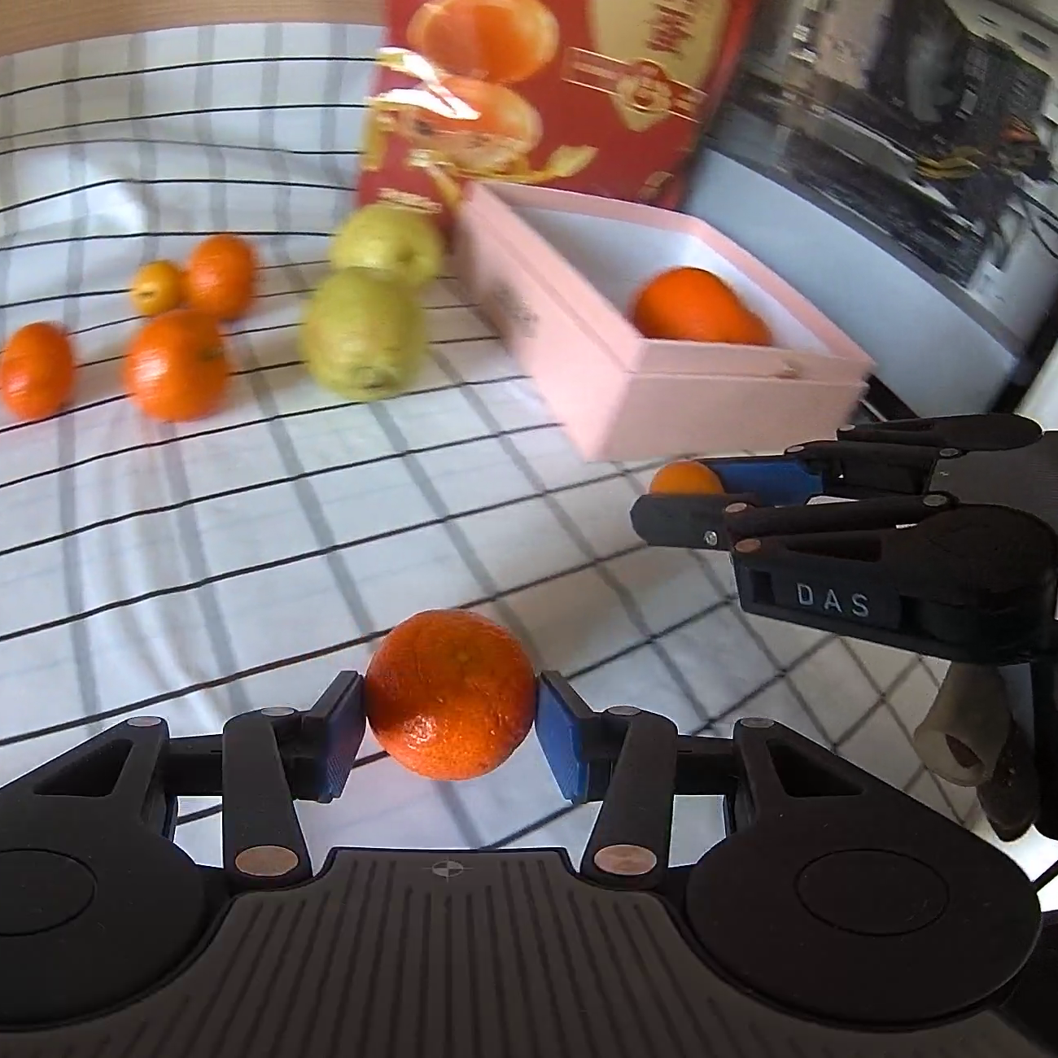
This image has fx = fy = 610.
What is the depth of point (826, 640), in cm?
22.9
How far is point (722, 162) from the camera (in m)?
0.398
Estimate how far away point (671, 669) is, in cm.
20.8
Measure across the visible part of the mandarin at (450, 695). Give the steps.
Actual span: about 3.9 cm
Opposite edges: (450, 609), (450, 780)
Span in the image = 780 - 609 = 171 px
